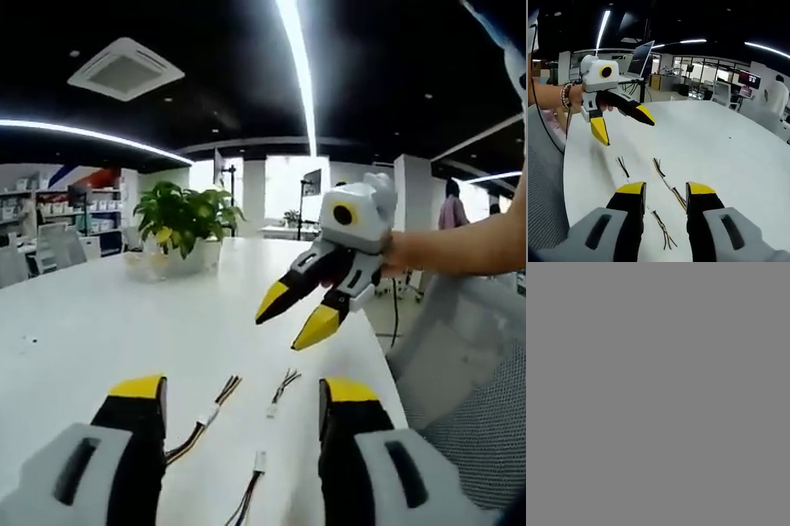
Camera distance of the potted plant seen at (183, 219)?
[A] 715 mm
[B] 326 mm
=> [A]
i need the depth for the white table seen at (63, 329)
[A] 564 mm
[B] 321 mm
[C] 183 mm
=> [B]
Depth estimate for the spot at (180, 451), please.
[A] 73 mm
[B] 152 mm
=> [B]
